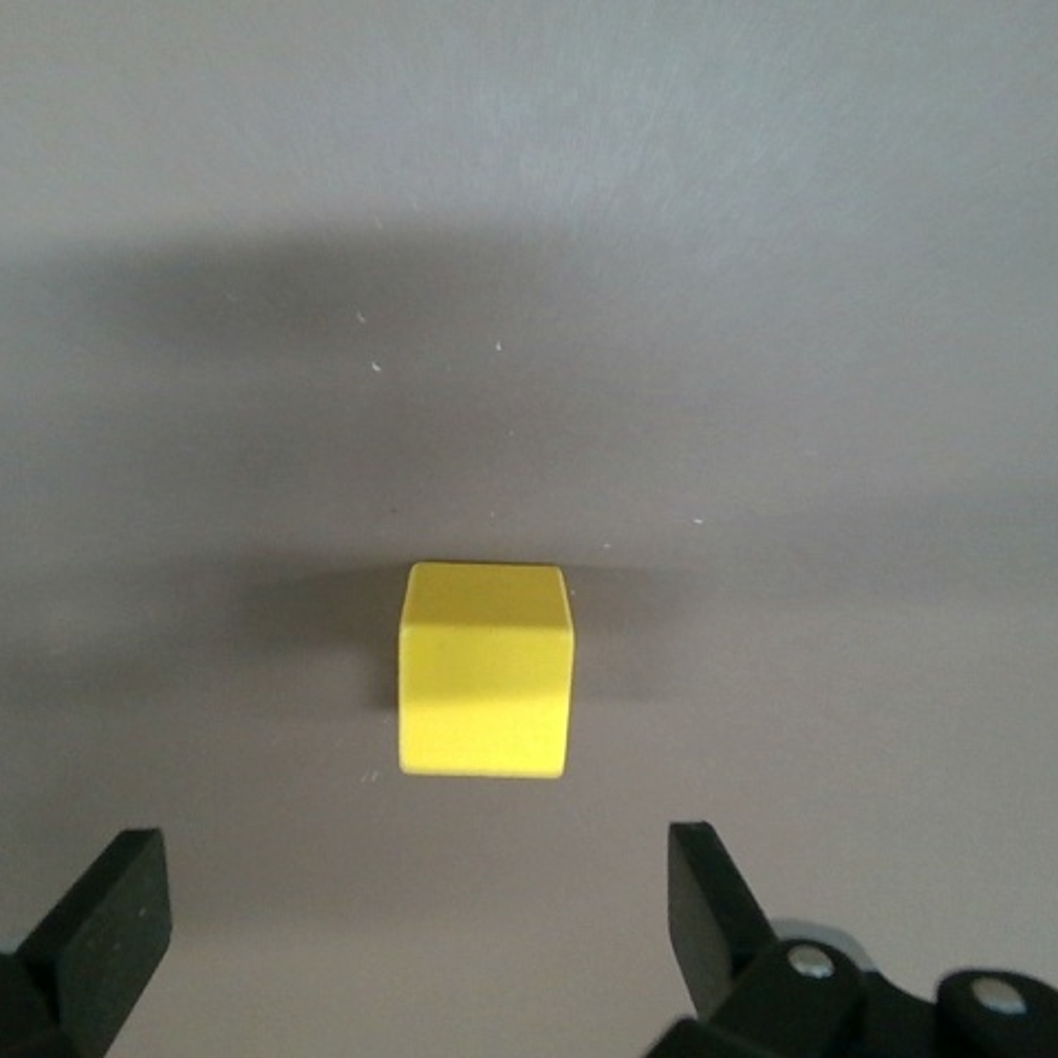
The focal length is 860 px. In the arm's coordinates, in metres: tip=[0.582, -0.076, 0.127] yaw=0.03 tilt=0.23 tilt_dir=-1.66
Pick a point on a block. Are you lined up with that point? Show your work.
Block: at (483, 673)
Going straight down, the gripper lands at: (442, 632)
Offset right in the picture ~ 0.012 m
Offset up in the picture ~ -0.012 m
Picture right, in the arm's axes = (cos(yaw), sin(yaw)) = (cos(0.03), sin(0.03)) = (1.000, 0.030)
Picture up, in the arm's axes = (-sin(yaw), cos(yaw)) = (-0.030, 1.000)
Move = offset right * picture right + offset up * picture up = 0.012 * (1.000, 0.030) + (-0.012) * (-0.030, 1.000) = (0.012, -0.012) m
Goal = tip + move = (0.582, -0.076) + (0.012, -0.012) = (0.594, -0.088) m
Length of the move = sqrt(0.012**2 + (-0.012)**2) = 0.017 m
Lined up (within 0.02 m)? 0.017 < 0.02, so yes
